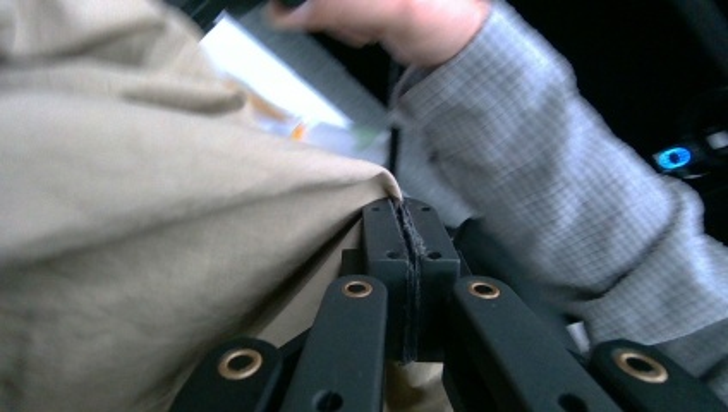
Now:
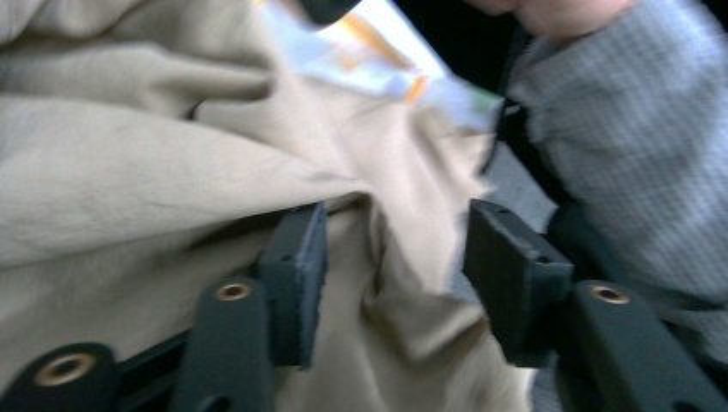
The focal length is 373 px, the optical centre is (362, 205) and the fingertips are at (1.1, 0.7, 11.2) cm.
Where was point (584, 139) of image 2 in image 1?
[462, 159]
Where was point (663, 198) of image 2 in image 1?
[537, 206]
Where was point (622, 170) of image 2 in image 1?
[499, 184]
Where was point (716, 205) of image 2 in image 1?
[580, 207]
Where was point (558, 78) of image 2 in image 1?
[428, 103]
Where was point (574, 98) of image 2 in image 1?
[446, 121]
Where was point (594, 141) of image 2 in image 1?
[471, 160]
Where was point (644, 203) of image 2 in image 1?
[523, 212]
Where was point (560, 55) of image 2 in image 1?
[424, 83]
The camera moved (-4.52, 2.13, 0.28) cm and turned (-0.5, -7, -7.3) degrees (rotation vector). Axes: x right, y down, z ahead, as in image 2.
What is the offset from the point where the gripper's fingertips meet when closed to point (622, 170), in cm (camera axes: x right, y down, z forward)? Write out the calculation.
Match in image 1: (499, 184)
Lens distortion: small
Corrected for the turn = (499, 184) rotated by (0.5, 7, 7.3) degrees = (555, 201)
Disparity in x = 555 - 622 = -67 px
Pixels from centre = 555 - 362 = 193 px
Depth = (focal length * move right - pixels from centre * move ahead) / disparity = (373 * (-4.52) - 193 * 0.28) / (-67) = (-1685.96 - 54.04) / (-67) = -1740 / (-67) = 26.0 cm
Right of the camera ~ 18.4 cm
Down from the camera ~ -2.4 cm
From the fingertips = (right, down, depth) - fingertips = (18.4, -2.4, 26.0) - (1.1, 0.7, 11.2) = (17.3, -3.1, 14.8) cm
Would the fingertips close on that exact spot? no
